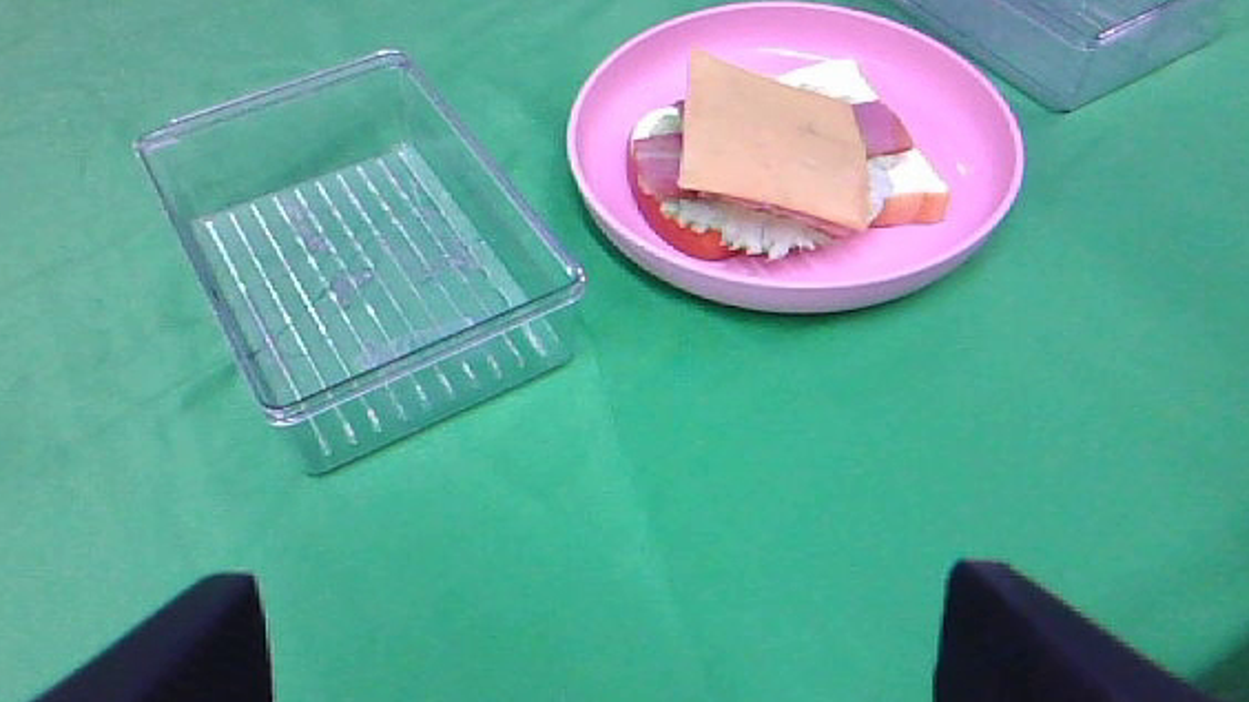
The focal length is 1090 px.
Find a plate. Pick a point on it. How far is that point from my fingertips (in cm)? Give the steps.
Where the fingertips would meet: pixel (597, 644), depth ≈ 12.1 cm
Plate: pixel (960, 118), depth ≈ 53.8 cm
Forward = object depth - fingertip depth = 53.8 - 12.1 = 41.7 cm
Right of the fingertips ≈ 17.7 cm
Down from the fingertips ≈ -14.9 cm
Total distance = √(forward² + right² + down²) = √(41.7² + 17.7² + (-14.9)²) = 47.7 cm
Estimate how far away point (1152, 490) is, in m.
0.418
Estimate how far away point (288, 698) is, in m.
0.372
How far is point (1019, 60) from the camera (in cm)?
57.7
